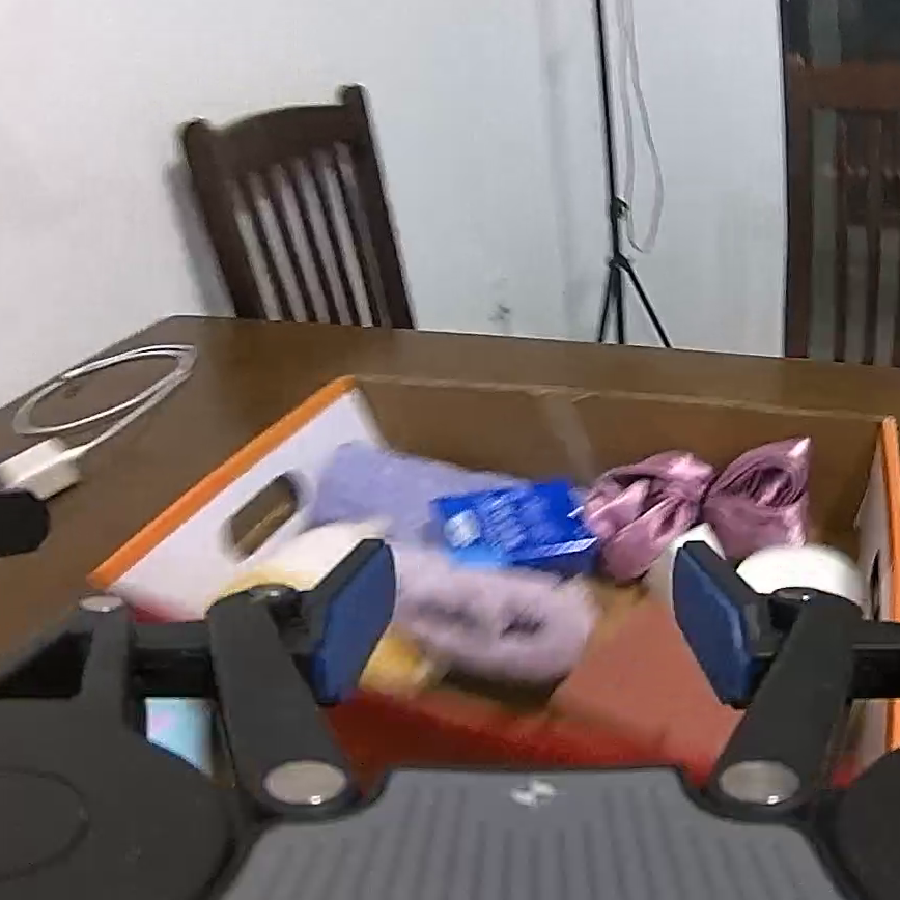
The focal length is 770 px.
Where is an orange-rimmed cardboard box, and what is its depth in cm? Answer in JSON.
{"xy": [898, 541], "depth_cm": 27.2}
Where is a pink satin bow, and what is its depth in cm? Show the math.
Position in the image: (680, 494)
Edges: (589, 526), (807, 487)
Size in pixels = √((807 - 589)² + (526 - 487)²) = 221 px
Physical size ≈ 11.0 cm
Depth = focal length × physical size / size in pixels = 770 × 11.0 / 221 = 38.3 cm
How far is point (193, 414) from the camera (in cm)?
61.9
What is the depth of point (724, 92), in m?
1.705
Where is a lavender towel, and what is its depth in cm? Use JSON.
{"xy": [377, 481], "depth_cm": 39.9}
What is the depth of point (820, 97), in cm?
105.6
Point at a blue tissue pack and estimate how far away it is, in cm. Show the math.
Position in the image: (519, 525)
Edges: (444, 546), (584, 522)
Size in pixels = √((584 - 444)² + (546 - 522)²) = 142 px
Physical size ≈ 7.0 cm
Depth = focal length × physical size / size in pixels = 770 × 7.0 / 142 = 38.0 cm
